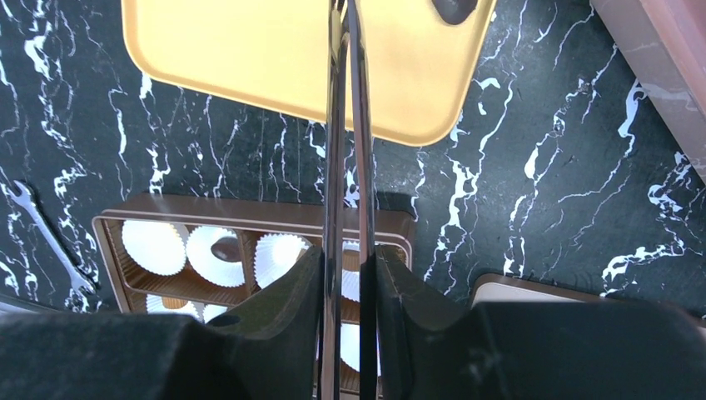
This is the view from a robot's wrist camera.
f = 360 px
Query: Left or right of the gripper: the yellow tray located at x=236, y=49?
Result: left
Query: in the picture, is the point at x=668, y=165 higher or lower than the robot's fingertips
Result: higher
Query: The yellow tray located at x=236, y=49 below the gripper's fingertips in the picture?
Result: no
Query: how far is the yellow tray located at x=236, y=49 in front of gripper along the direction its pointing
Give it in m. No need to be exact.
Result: 0.23
